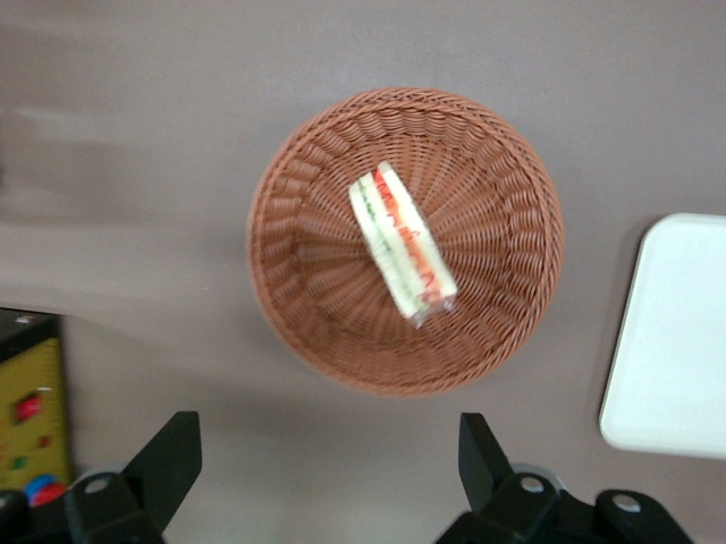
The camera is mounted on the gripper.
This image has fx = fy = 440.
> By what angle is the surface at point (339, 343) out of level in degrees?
53°
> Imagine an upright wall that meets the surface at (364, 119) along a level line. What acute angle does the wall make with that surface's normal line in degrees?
65°
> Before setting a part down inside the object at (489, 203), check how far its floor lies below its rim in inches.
1.8 in
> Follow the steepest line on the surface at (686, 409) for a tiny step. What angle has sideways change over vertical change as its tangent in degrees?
90°
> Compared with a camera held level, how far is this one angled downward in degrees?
76°
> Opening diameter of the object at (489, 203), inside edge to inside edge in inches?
10.8 in
